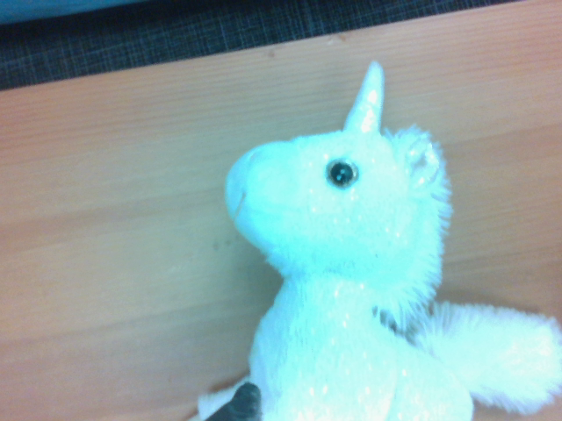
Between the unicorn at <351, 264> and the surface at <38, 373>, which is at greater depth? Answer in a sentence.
The surface at <38, 373> is further away.
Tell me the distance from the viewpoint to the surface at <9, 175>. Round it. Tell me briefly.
Roughly 10 inches from the viewpoint.
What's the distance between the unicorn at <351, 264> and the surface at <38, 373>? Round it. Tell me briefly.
About 6 inches apart.
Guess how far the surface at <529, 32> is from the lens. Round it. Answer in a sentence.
The depth is 10 inches.
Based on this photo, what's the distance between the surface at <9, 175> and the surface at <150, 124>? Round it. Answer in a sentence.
They're about 3 inches apart.
